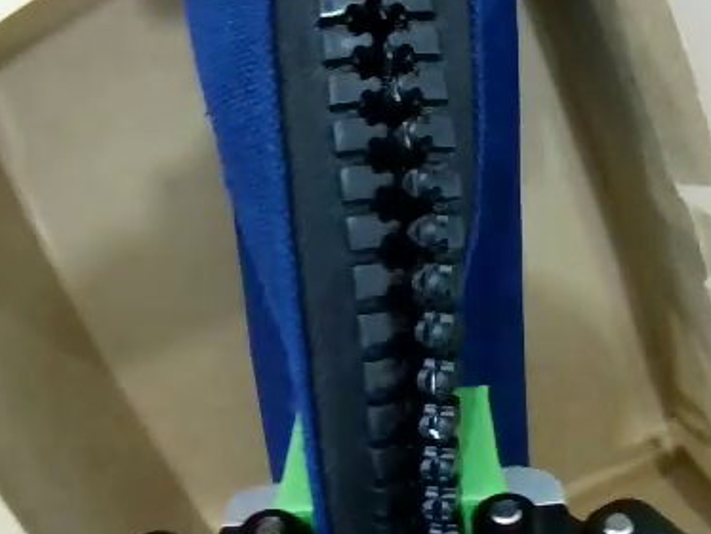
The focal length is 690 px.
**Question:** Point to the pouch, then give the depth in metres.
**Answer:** (368,159), 0.104 metres

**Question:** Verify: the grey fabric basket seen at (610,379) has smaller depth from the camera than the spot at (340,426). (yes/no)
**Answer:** I don't see any grey fabric basket in this image.

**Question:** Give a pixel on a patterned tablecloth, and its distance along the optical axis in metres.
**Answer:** I don't see the patterned tablecloth anywhere in the frame.

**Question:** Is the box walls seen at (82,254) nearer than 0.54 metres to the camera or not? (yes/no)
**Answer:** Yes

